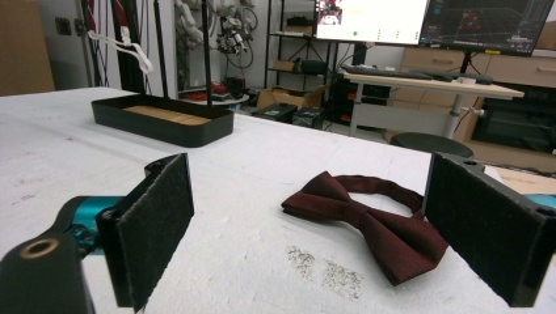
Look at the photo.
| depth margin the black tray located at (163,121) over pixel (239,255) | 17.1 centimetres. |
| estimated depth of pixel (76,121) | 41.7 centimetres. |
| foreground pick, pixel (542,172) vs pixel (464,46) | Pixel (464,46). |
| the black tray located at (163,121) ↔ pixel (341,89) distance | 260.4 centimetres. |
| camera-to-pixel (303,212) distance | 23.0 centimetres. |
| camera depth of pixel (337,52) | 298.5 centimetres. |
| distance camera to pixel (341,89) | 277.3 centimetres. |
| spatial distance pixel (239,255) to pixel (464,46) | 182.2 centimetres. |
